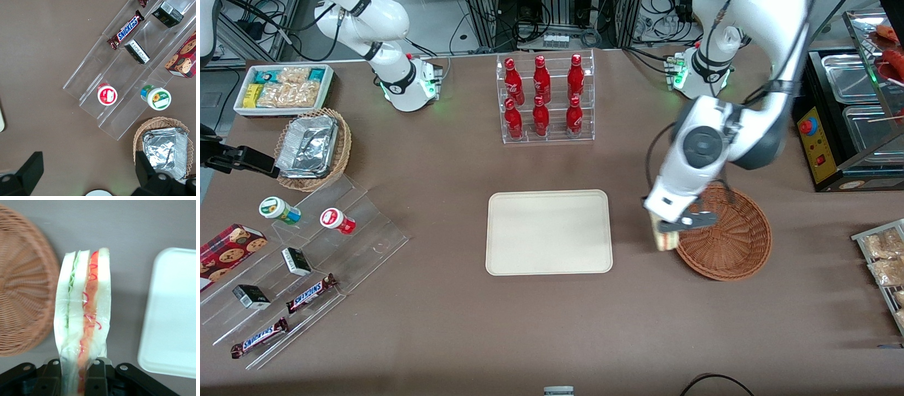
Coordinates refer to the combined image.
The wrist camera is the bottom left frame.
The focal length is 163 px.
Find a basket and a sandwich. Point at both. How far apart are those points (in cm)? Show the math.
Basket: pixel (0, 279), depth ≈ 34.1 cm
Sandwich: pixel (84, 316), depth ≈ 13.6 cm
Difference in the image plane ≈ 19.6 cm
Depth difference = 34.1 - 13.6 = 20.5 cm
Total distance = √(difference in the image plane² + depth difference²) = √(19.6² + 20.5²) = 28.4 cm
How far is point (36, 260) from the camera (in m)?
0.324
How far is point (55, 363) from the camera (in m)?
0.115
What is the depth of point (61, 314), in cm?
13.7
